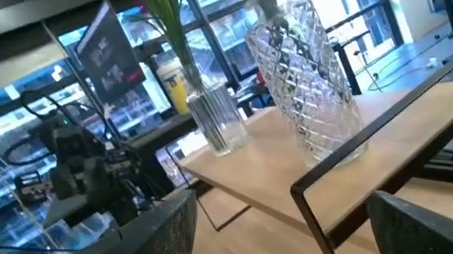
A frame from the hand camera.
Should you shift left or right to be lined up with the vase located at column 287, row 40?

right

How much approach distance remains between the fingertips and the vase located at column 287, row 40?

13.8 cm

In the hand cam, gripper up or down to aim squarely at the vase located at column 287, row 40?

up

